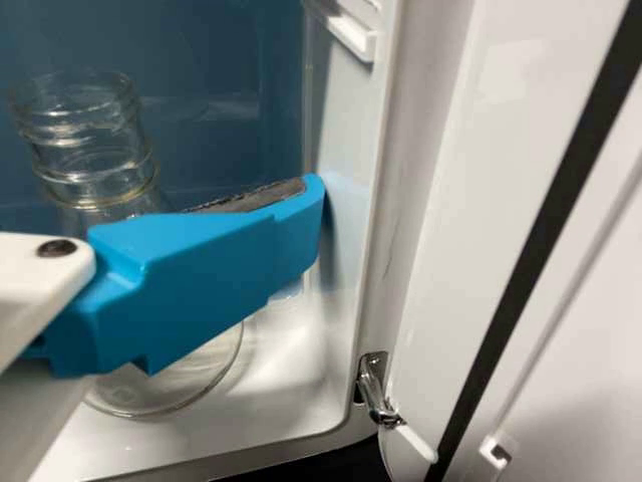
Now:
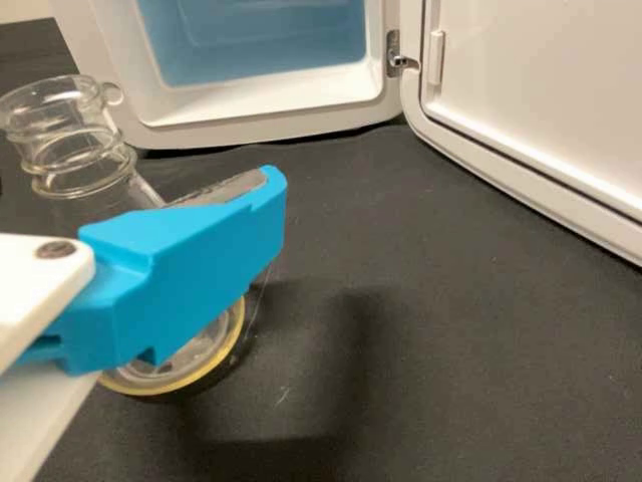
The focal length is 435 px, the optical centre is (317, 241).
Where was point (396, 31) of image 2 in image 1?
[380, 354]
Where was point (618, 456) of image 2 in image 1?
out of view
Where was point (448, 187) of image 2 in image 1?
out of view
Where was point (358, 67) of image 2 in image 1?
[289, 311]
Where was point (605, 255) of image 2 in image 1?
out of view
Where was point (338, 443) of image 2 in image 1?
out of view
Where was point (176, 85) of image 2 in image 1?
out of view
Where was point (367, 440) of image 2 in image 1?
out of view
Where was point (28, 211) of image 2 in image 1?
out of view
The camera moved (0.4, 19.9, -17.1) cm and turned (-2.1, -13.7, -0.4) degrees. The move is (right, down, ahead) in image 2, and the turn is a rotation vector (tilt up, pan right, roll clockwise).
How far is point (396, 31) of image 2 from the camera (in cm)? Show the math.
In image 1: (380, 354)
Lens distortion: small
Corrected for the turn = (380, 354) rotated by (2.1, 13.7, 0.4) degrees = (490, 345)
Parallax in y = 345 - 31 = 314 px
Pixels from centre = 345 - 241 = 104 px
Depth = (focal length * move down - pixels from centre * move ahead) / parallax = (435 * 19.9 - 104 * (-17.1)) / 314 = (8656.5 - (-1778.4)) / 314 = 10434.9 / 314 = 33.2 cm
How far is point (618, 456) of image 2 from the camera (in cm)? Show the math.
In image 1: out of view, so can't triangulate
Depth by eye ≈ 16.4 cm
